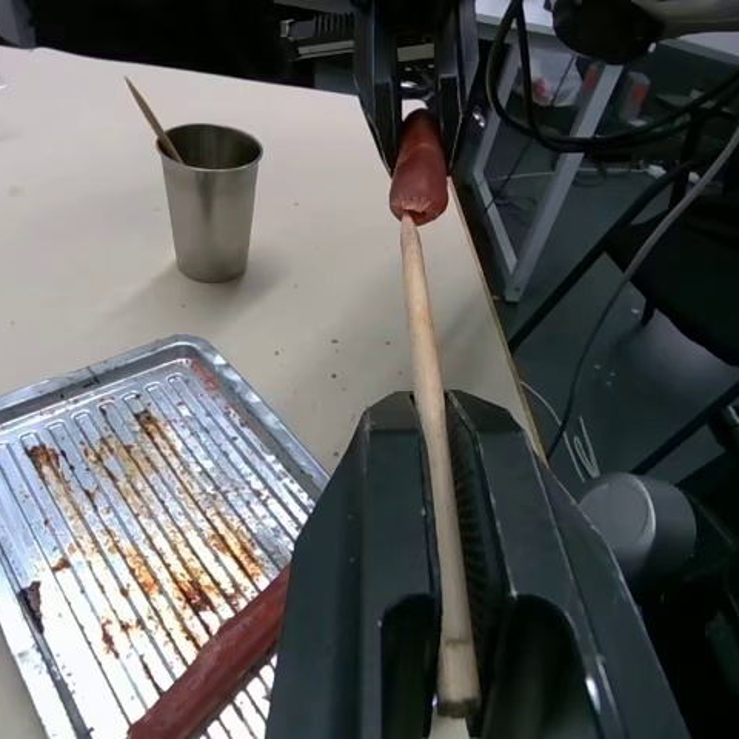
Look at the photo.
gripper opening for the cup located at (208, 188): 5.2 cm.
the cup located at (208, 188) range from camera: 35.8 cm.
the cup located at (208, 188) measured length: 10.1 cm.
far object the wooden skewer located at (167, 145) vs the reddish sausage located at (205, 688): The wooden skewer.
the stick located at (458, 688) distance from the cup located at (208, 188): 34.4 cm.
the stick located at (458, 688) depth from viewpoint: 6.3 cm.
